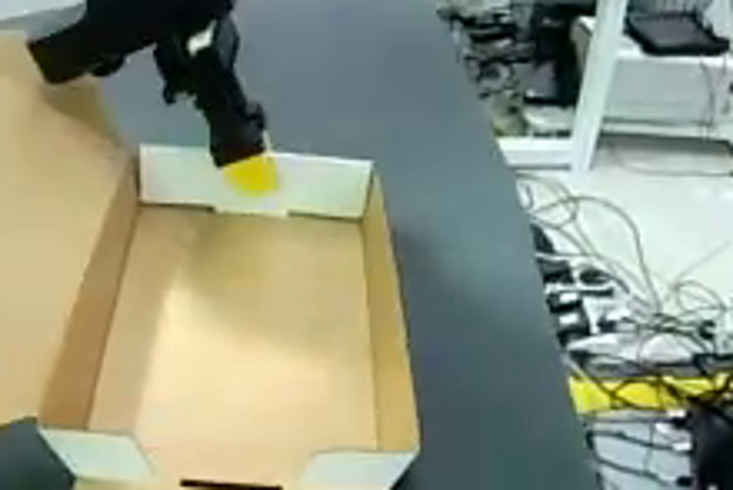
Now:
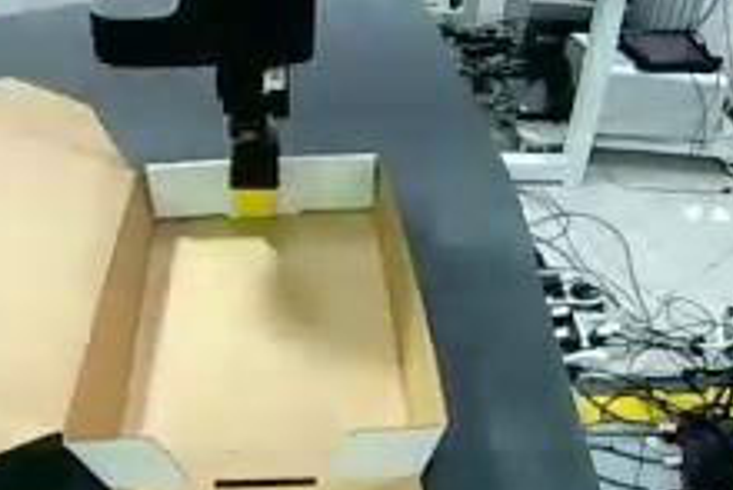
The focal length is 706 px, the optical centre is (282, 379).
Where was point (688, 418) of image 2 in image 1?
[697, 403]
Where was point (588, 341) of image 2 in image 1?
[597, 327]
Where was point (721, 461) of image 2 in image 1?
[730, 447]
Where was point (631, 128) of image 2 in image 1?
[639, 112]
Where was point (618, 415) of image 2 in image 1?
[627, 401]
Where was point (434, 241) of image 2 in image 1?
[422, 241]
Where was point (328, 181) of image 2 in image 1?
[330, 187]
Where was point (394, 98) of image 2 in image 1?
[397, 97]
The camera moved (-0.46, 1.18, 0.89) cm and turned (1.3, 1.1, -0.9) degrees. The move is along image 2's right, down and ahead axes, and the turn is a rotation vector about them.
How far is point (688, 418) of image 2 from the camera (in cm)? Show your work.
In image 1: (697, 403)
Lens distortion: too large to triangulate
Depth by eye ≈ 108.7 cm
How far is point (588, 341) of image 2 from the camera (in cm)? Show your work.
In image 1: (597, 327)
Lens distortion: too large to triangulate
Depth by eye ≈ 130.0 cm
